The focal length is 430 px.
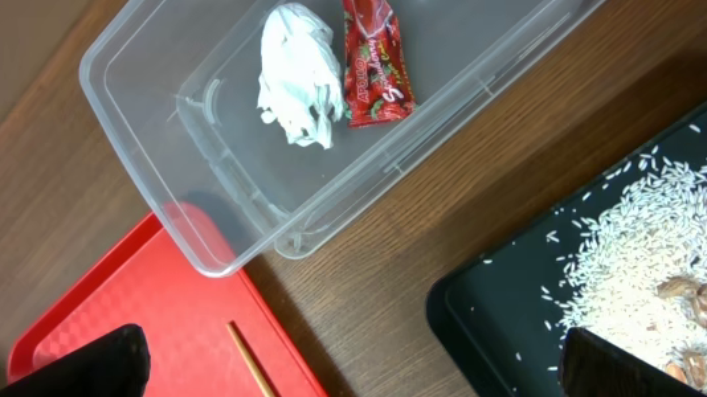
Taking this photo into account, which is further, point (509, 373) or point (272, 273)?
point (272, 273)

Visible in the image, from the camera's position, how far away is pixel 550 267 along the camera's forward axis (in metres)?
0.294

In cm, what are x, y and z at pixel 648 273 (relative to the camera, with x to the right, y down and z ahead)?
(18.9, 4.8, 27.4)

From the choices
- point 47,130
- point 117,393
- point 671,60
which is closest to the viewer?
point 117,393

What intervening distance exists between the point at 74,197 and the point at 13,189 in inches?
3.45

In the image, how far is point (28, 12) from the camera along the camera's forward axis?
1.449 ft

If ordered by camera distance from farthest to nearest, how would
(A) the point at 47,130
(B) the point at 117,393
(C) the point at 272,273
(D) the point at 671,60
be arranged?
1. (A) the point at 47,130
2. (C) the point at 272,273
3. (D) the point at 671,60
4. (B) the point at 117,393

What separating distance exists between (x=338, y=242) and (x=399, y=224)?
51 millimetres

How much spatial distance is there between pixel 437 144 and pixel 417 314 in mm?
128

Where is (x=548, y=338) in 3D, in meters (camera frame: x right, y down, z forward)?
(0.134, 0.096, 0.295)

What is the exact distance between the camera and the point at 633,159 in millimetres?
277

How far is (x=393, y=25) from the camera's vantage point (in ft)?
1.019

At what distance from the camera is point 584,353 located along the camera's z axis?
0.283 ft

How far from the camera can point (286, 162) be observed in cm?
35.2

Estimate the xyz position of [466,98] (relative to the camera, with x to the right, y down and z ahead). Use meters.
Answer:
(0.080, -0.071, 0.303)

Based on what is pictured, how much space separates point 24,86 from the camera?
445mm

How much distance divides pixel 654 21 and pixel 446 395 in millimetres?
293

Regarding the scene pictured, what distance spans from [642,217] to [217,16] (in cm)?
33.6

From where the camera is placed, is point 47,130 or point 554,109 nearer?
point 554,109

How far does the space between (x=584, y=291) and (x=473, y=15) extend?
0.207 metres

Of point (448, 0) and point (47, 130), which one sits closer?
point (448, 0)

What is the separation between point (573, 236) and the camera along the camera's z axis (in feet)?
0.947

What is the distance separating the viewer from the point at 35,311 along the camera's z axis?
1.461 feet
